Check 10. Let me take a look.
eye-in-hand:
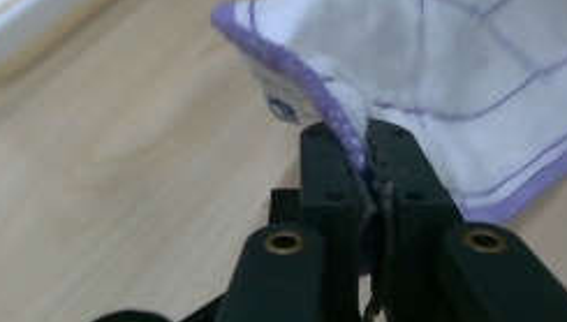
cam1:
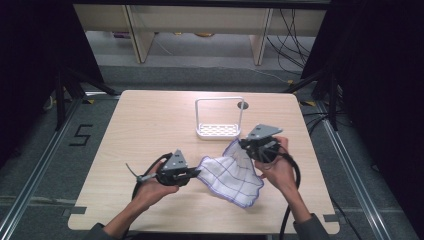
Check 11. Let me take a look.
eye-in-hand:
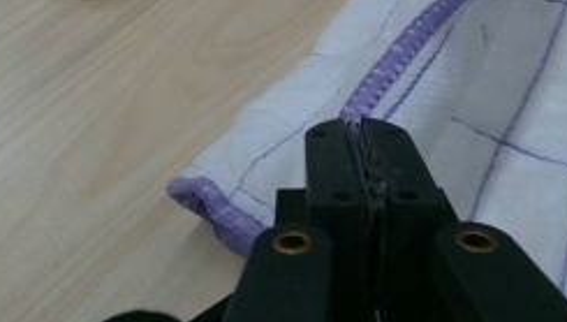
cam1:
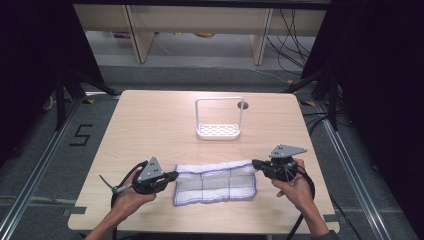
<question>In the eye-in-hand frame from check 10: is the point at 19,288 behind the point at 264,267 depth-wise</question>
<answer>Yes.</answer>
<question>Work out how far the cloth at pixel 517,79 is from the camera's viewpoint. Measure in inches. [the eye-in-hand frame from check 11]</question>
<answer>8.0 inches.</answer>
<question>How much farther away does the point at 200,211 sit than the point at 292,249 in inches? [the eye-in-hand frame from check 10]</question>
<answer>4.9 inches.</answer>
